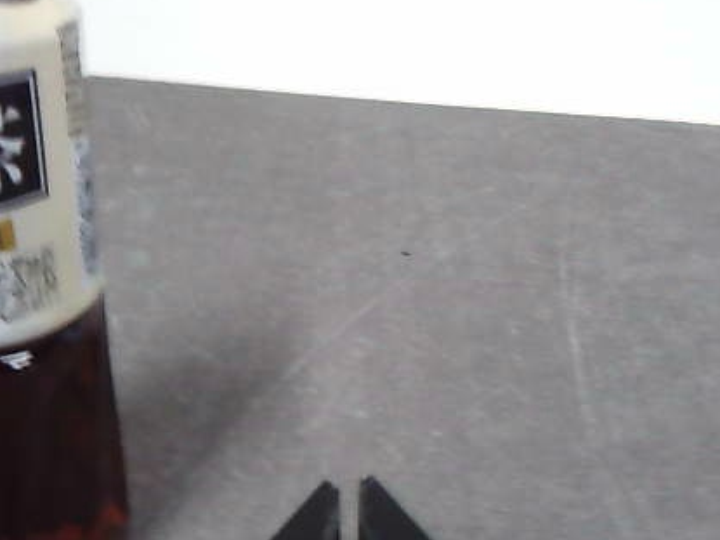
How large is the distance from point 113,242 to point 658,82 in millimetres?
487

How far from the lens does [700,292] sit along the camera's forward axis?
0.443m

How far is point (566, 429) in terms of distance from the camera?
0.327m

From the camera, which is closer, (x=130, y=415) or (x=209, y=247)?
(x=130, y=415)

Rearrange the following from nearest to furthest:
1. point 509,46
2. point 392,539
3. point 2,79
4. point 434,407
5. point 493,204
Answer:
point 392,539 < point 2,79 < point 434,407 < point 493,204 < point 509,46

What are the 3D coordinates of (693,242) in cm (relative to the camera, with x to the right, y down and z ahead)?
(21.0, -1.7, 50.1)

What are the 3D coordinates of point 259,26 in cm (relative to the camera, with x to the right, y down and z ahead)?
(-8.2, -19.6, 64.7)

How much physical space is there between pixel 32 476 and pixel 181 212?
0.279 meters

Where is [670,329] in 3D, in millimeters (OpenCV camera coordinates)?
(160, 31, 406)

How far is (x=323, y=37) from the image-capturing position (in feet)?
2.145

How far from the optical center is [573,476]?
303 millimetres

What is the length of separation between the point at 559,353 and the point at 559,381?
0.022 meters

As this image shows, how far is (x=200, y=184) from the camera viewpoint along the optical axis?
1.652ft

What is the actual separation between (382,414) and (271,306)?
0.094m

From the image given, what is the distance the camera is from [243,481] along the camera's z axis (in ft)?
0.923

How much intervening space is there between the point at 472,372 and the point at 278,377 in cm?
8.9

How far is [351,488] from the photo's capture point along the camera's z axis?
284mm

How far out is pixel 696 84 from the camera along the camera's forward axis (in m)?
0.686

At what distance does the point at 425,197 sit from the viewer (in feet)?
1.718

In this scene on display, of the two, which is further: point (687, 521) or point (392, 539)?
point (687, 521)

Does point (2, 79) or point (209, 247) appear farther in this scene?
point (209, 247)

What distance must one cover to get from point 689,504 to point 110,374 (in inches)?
8.62

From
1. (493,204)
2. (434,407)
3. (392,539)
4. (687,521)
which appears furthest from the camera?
(493,204)
